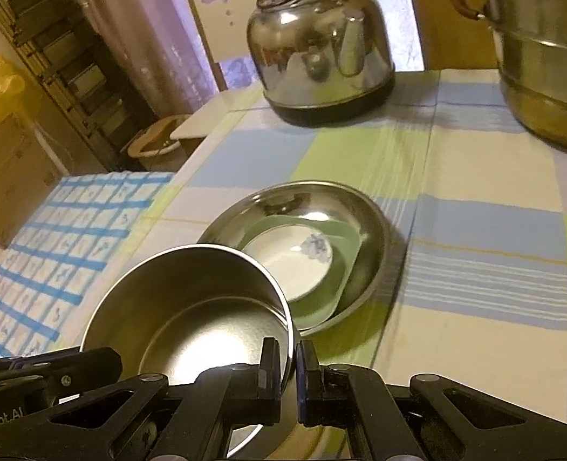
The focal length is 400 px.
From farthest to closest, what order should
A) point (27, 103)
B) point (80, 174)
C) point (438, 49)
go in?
point (80, 174), point (27, 103), point (438, 49)

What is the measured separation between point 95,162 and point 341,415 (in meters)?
2.27

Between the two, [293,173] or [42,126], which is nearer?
[293,173]

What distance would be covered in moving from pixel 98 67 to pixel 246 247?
220.5 cm

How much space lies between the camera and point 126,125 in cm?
227.5

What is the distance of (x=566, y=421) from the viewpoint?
223 millimetres

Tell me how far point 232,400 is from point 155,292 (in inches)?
4.69

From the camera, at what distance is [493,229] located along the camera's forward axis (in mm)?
377

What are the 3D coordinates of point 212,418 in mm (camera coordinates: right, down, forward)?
(-14, 36, 72)

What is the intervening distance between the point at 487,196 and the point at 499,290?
130 mm

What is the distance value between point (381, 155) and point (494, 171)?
154 millimetres

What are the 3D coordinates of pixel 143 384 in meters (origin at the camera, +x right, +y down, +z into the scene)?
(-0.034, 0.037, 0.088)

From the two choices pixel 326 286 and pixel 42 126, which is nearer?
pixel 326 286

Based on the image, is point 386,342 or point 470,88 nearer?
point 386,342

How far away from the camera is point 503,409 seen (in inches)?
2.75

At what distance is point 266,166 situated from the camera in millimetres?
588

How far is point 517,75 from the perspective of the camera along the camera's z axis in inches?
16.51

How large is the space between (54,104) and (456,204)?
2.09 metres

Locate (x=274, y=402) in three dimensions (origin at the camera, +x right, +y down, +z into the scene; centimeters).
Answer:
(-0.2, 4.2, 9.3)

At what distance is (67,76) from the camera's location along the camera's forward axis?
75.16 inches

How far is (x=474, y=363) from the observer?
0.29 m

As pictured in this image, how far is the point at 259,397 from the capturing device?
0.09 meters

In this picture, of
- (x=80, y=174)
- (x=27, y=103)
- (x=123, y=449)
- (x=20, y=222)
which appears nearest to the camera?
(x=123, y=449)
